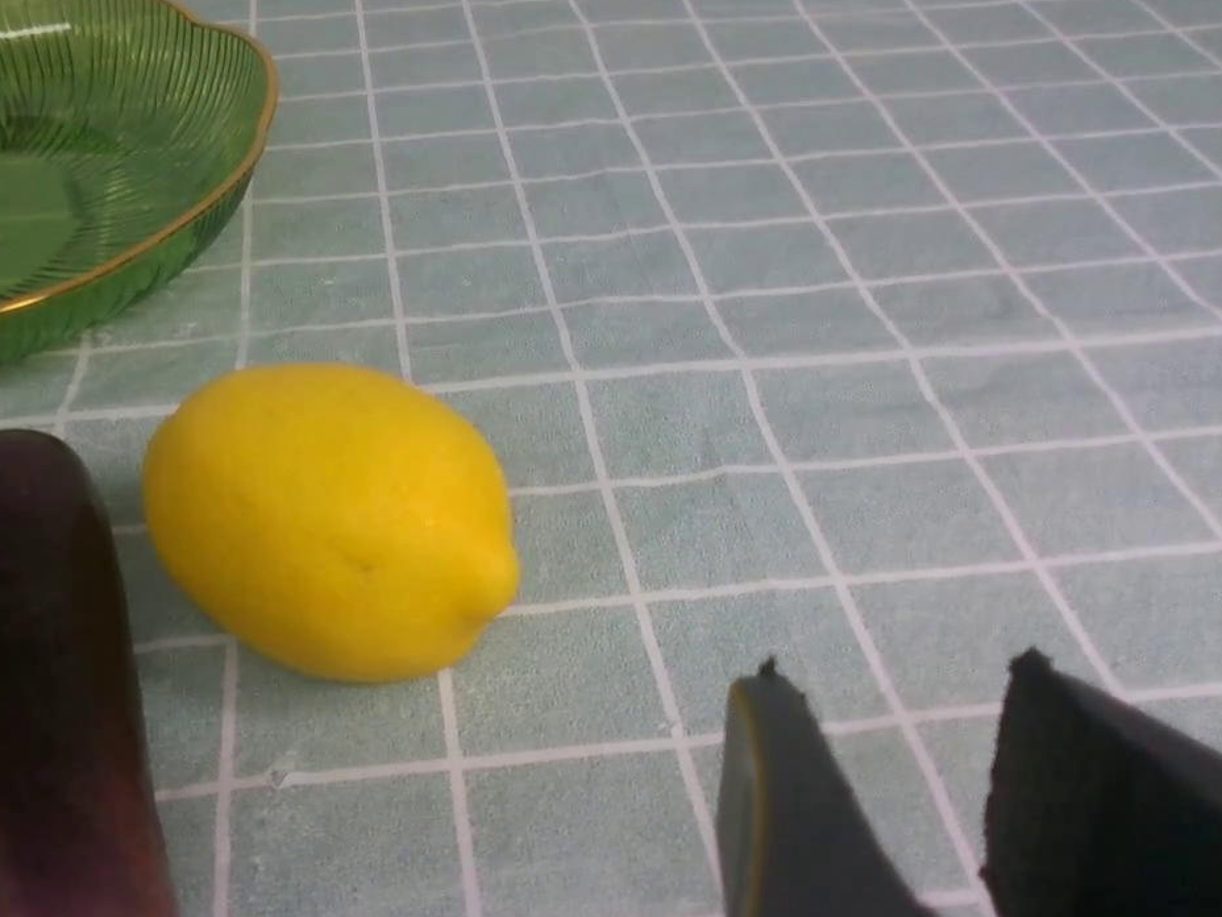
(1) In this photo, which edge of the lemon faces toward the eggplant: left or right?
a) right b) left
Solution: b
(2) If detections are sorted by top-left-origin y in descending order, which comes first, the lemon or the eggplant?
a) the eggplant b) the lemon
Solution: a
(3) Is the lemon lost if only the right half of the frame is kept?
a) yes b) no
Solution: a
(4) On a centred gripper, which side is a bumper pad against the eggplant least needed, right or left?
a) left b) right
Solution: b
